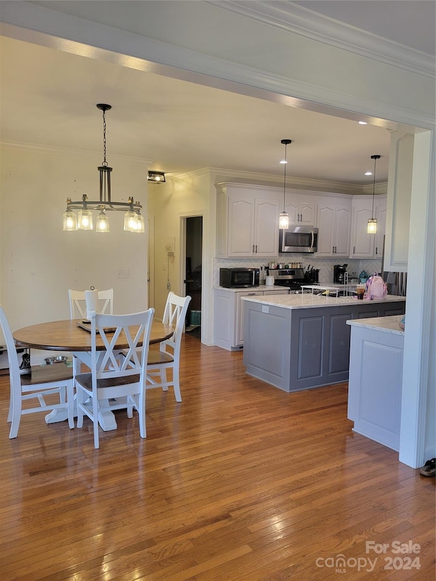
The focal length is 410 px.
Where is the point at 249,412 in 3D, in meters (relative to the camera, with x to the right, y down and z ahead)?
(0.29, 1.13, 3.81)

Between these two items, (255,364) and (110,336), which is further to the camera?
(255,364)

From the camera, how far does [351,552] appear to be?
2.03 meters

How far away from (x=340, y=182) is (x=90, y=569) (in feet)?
23.0

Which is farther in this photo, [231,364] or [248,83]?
[231,364]

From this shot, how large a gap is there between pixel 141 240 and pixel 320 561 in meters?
4.57

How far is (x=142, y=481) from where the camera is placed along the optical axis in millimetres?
2641

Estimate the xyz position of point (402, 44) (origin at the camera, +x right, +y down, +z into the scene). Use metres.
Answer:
(1.08, -1.44, 2.41)

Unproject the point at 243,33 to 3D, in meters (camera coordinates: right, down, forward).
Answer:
(0.12, -1.22, 1.95)

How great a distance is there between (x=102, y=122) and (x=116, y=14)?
251 cm

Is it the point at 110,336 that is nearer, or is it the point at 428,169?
the point at 428,169

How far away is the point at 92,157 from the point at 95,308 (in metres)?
2.57

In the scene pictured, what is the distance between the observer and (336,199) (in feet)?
23.6

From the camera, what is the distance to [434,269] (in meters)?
2.74

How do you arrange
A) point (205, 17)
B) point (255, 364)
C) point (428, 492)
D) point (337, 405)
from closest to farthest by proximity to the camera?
point (205, 17)
point (428, 492)
point (337, 405)
point (255, 364)

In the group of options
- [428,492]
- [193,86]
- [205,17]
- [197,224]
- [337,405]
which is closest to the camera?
[205,17]

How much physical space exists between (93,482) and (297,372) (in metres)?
2.42

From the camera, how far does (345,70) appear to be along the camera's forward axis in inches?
90.8

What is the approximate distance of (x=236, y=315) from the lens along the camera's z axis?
19.8 ft

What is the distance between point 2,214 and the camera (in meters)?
4.86

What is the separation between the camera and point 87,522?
2238mm

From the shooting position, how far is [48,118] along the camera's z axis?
3916 mm

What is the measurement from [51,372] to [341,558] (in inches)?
101
